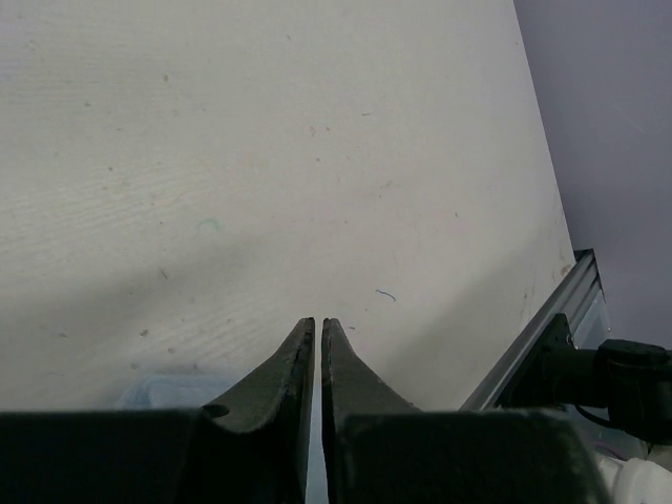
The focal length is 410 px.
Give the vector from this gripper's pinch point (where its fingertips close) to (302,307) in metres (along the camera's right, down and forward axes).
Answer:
(-0.017, 0.009, 0.115)

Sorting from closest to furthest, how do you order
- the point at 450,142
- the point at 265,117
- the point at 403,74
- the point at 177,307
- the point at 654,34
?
the point at 177,307 → the point at 265,117 → the point at 403,74 → the point at 450,142 → the point at 654,34

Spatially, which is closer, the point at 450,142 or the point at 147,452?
the point at 147,452

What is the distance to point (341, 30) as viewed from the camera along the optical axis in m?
0.318

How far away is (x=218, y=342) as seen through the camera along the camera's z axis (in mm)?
222

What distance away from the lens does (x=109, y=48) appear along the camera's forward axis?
19.9 centimetres

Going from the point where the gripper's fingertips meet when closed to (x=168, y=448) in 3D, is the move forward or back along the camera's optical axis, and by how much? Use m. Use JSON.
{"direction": "back", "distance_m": 0.117}

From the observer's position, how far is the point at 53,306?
0.172 m

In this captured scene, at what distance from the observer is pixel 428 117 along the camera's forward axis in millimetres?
389

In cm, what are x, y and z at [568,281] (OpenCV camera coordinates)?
(33.0, 3.9, 59.3)

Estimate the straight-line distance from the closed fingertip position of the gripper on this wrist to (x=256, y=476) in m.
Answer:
0.099

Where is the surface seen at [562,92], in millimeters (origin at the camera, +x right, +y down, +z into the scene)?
(336, -249, 620)

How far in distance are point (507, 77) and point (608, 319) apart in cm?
44.8

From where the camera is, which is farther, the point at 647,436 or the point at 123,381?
the point at 647,436

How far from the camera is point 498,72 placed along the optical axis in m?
0.511

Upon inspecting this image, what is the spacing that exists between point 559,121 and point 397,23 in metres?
0.393

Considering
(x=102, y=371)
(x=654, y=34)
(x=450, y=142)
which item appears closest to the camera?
(x=102, y=371)

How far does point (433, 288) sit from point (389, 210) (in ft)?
0.274

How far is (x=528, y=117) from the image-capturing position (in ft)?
1.853

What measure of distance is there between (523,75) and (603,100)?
0.431 ft

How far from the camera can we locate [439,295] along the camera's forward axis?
14.54 inches

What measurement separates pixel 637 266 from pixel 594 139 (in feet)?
0.701

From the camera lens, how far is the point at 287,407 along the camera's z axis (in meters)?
0.073

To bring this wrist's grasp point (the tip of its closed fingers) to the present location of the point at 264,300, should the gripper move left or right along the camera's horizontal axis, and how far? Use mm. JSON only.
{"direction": "left", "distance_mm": 39}

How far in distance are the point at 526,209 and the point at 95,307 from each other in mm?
493

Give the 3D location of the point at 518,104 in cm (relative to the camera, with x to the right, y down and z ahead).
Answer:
(23.4, -20.2, 54.3)

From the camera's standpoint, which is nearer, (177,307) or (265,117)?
(177,307)
